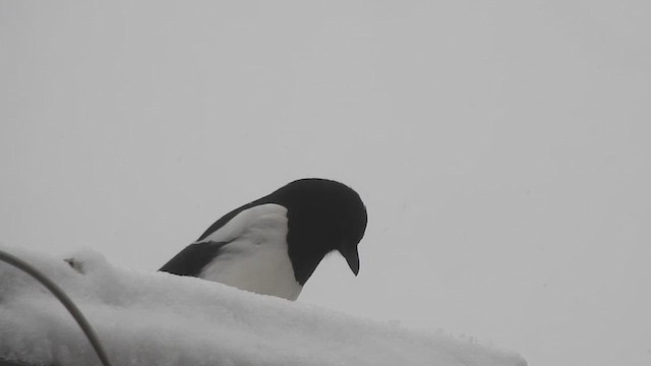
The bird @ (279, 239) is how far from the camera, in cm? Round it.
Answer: 118
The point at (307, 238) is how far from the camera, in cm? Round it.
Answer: 121
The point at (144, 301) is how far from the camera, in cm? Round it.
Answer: 66
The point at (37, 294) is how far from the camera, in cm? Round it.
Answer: 63
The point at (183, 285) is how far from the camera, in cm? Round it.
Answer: 67
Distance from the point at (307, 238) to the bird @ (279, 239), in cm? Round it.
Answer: 4
